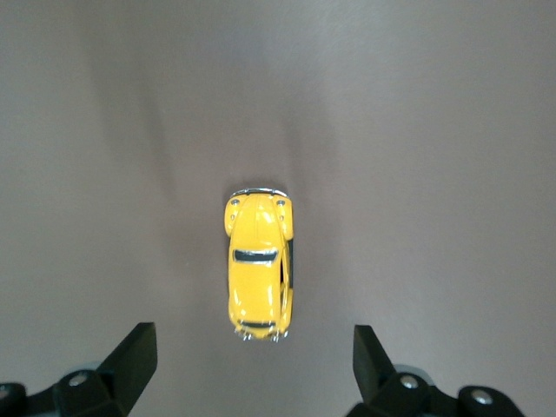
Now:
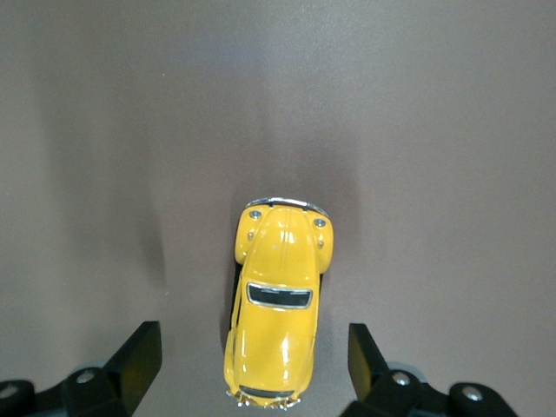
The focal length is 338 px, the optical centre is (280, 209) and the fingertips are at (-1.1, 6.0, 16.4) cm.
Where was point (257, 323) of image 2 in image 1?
[242, 276]
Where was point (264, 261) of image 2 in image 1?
[243, 234]
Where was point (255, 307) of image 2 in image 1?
[239, 266]
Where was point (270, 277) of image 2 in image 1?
[248, 244]
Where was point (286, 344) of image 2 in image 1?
[264, 290]
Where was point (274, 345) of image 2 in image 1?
[255, 291]
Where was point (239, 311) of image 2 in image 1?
[230, 269]
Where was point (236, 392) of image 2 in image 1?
[241, 329]
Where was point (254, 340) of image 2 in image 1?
[241, 288]
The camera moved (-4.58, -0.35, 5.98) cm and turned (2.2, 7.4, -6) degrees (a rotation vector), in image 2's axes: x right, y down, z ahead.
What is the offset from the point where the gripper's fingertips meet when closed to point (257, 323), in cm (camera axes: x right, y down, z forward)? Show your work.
In image 1: (242, 276)
Lens distortion: small
Without the rotation = (242, 276) rotated by (-2.2, -7.4, 6) degrees = (189, 285)
Parallax in x = 189 − 257 = -68 px
Pixels from centre = 189 − 280 = -91 px
Depth = (focal length × move right − pixels from centre × move ahead) / parallax = (338 × (-4.58) − (-91) × 5.98) / (-68) = (-1548.04 − (-544.18)) / (-68) = -1003.86 / (-68) = 14.8 cm
Right of the camera = (x − centre x) × depth / focal length = (257 − 280) × 14.8 / 338 = -1.0 cm
Down from the camera = (y − centre y) × depth / focal length = (323 − 209) × 14.8 / 338 = 5.0 cm
From the fingertips = (right, down, depth) − fingertips = (-1.0, 5.0, 14.8) − (-1.1, 6.0, 16.4) = (0.1, -1.0, -1.6) cm
Between the fingers? maybe
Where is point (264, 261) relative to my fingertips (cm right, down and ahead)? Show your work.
In image 1: (243, 234)
Lens distortion: small
Without the rotation = (243, 234) rotated by (-2.2, -7.4, 6) degrees = (195, 241)
Parallax in x = 195 − 264 = -69 px
Pixels from centre = 195 − 280 = -85 px
Depth = (focal length × move right − pixels from centre × move ahead) / parallax = (338 × (-4.58) − (-85) × 5.98) / (-69) = (-1548.04 − (-508.3)) / (-69) = -1039.74 / (-69) = 15.1 cm
Right of the camera = (x − centre x) × depth / focal length = (264 − 280) × 15.1 / 338 = -0.7 cm
Down from the camera = (y − centre y) × depth / focal length = (261 − 209) × 15.1 / 338 = 2.3 cm
From the fingertips = (right, down, depth) − fingertips = (-0.7, 2.3, 15.1) − (-1.1, 6.0, 16.4) = (0.4, -3.7, -1.3) cm
Between the fingers? no
